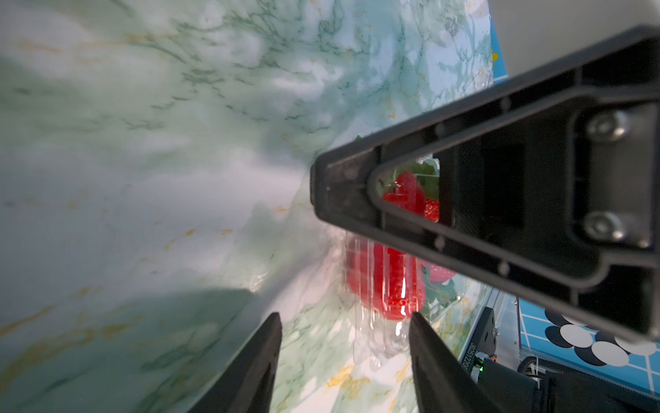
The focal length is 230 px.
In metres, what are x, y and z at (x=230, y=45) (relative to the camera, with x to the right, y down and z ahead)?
(-0.044, -0.056, 0.092)

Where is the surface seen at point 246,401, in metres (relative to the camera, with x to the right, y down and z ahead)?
(-0.026, 0.054, 0.065)

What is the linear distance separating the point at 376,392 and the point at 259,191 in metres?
0.158

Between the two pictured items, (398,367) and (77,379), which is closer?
(77,379)

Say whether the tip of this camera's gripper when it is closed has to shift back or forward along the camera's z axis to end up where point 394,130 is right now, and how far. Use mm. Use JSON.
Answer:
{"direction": "back", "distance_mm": 34}

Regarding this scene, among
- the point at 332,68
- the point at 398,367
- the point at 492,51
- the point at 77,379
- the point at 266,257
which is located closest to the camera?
the point at 77,379

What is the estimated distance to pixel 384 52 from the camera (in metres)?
0.165

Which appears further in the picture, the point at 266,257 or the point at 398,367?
the point at 398,367

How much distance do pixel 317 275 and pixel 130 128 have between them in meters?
0.096

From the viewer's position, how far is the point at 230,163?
9.3cm

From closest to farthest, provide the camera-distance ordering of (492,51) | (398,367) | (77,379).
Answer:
(77,379)
(398,367)
(492,51)

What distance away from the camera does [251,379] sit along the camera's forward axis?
0.221 feet

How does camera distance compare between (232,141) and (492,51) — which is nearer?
(232,141)

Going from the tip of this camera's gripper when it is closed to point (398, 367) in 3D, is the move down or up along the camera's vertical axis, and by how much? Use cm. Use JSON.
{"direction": "down", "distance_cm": 7.7}

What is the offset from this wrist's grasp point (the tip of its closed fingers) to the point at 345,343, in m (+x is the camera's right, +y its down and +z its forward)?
(0.004, 0.034, 0.045)

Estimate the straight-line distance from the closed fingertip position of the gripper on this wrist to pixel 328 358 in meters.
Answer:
0.051

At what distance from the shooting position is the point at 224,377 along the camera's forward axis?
0.063 m

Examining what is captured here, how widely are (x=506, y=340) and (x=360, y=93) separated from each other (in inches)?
21.29

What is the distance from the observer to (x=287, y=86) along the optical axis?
0.364 ft

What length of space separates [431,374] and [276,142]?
101mm

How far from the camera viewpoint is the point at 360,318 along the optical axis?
0.489 ft

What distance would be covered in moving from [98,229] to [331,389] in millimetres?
132

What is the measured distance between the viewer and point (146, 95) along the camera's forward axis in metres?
0.074

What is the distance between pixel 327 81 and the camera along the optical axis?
128 mm

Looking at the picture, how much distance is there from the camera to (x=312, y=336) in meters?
0.123

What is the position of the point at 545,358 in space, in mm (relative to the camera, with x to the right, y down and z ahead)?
(474, 356, 533)

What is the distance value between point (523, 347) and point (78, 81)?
2.645 ft
